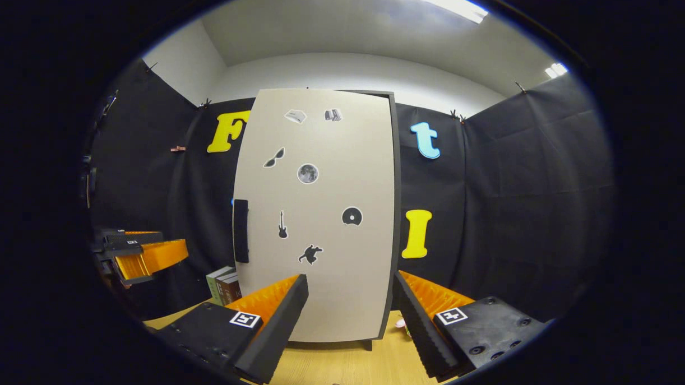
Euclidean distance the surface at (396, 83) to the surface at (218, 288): 63.5 in
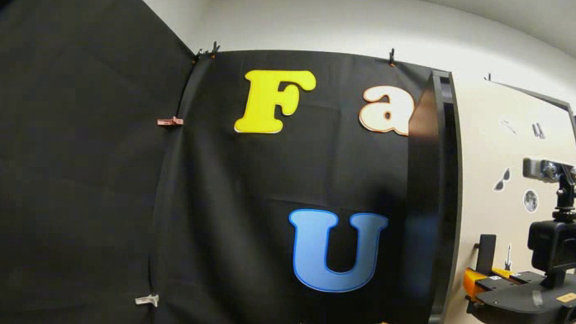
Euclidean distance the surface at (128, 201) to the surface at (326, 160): 25.6 in
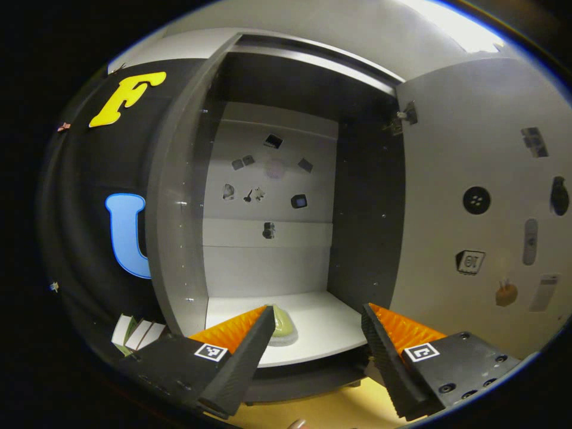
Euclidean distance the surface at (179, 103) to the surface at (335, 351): 17.8 in
